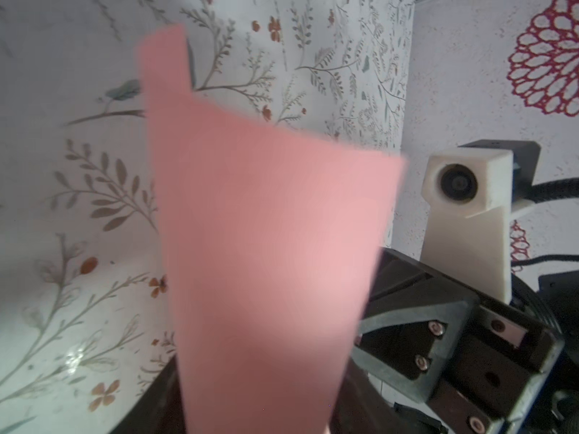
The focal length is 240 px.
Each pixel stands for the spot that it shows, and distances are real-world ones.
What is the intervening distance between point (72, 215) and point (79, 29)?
72mm

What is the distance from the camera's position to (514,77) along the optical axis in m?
0.540

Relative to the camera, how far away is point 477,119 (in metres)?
0.578

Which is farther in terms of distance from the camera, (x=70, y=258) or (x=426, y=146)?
(x=426, y=146)

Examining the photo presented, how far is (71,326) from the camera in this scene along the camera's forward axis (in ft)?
0.327

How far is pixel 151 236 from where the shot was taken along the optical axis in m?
0.126

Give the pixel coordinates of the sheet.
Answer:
[266, 244]

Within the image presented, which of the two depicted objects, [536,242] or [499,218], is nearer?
[499,218]

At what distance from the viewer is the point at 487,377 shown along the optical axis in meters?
0.143

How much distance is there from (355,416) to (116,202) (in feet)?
0.404

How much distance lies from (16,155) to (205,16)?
0.389ft

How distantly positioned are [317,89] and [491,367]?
24.0 centimetres

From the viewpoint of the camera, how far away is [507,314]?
145 mm

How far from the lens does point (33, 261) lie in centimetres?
8.6

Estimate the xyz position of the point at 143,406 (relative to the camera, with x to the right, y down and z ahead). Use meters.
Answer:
(-0.038, 0.047, 0.060)

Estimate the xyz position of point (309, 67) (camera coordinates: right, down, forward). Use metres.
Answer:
(0.017, -0.135, 0.236)

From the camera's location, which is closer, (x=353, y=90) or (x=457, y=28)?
(x=353, y=90)

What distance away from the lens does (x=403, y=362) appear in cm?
15.1
